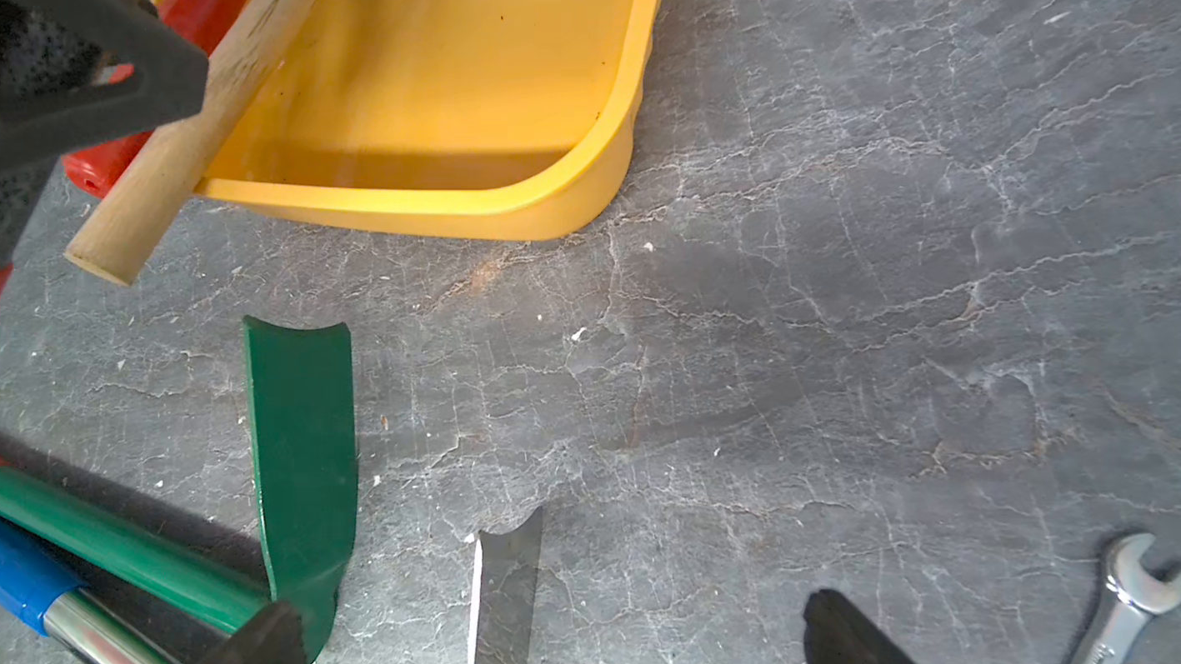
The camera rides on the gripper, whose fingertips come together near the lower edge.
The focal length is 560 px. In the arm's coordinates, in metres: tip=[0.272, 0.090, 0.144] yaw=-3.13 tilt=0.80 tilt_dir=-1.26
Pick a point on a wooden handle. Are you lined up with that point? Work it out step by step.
Wooden handle: at (124, 229)
Where the gripper would land if lowered vertically: (650, 570)
Offset right in the image ≈ -0.181 m
Offset up in the image ≈ 0.115 m
Image right, in the arm's axes = (cos(yaw), sin(yaw)) = (cos(-3.13), sin(-3.13)) = (-1.000, -0.012)
Image up, in the arm's axes = (-sin(yaw), cos(yaw)) = (0.012, -1.000)
Move = offset right * image right + offset up * image up = -0.181 * (-1.000, -0.012) + 0.115 * (0.012, -1.000) = (0.182, -0.113) m
Target = tip + move = (0.272, 0.090) + (0.182, -0.113) = (0.454, -0.023) m
Length of the move = sqrt(0.182^2 + (-0.113)^2) = 0.214 m
Lined up (within 0.02 m)? 0.214 >= 0.02, so no
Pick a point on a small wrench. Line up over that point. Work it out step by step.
Small wrench: at (1136, 597)
Where the gripper would land if lowered vertically: (650, 570)
Offset right in the image ≈ 0.149 m
Offset up in the image ≈ -0.003 m
Image right, in the arm's axes = (cos(yaw), sin(yaw)) = (cos(-3.13), sin(-3.13)) = (-1.000, -0.012)
Image up, in the arm's axes = (-sin(yaw), cos(yaw)) = (0.012, -1.000)
Move = offset right * image right + offset up * image up = 0.149 * (-1.000, -0.012) + (-0.003) * (0.012, -1.000) = (-0.149, 0.001) m
Target = tip + move = (0.272, 0.090) + (-0.149, 0.001) = (0.123, 0.091) m
Length of the move = sqrt((-0.149)^2 + 0.001^2) = 0.149 m
Lined up already (within 0.02 m)? 0.149 >= 0.02, so no
